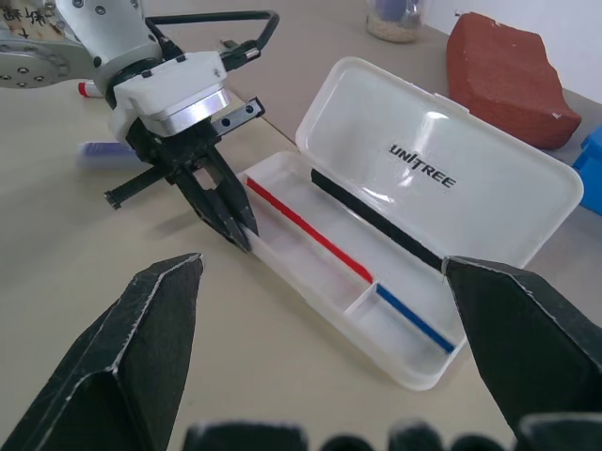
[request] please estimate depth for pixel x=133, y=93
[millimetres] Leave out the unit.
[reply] 188
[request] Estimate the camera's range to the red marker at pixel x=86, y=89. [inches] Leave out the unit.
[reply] 15.2
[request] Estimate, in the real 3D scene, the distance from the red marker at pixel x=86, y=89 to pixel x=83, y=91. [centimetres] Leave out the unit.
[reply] 0.5
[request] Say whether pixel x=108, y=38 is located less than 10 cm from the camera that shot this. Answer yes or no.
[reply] no
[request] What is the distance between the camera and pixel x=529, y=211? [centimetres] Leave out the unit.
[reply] 25.5
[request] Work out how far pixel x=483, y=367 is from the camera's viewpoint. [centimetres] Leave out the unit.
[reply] 8.4
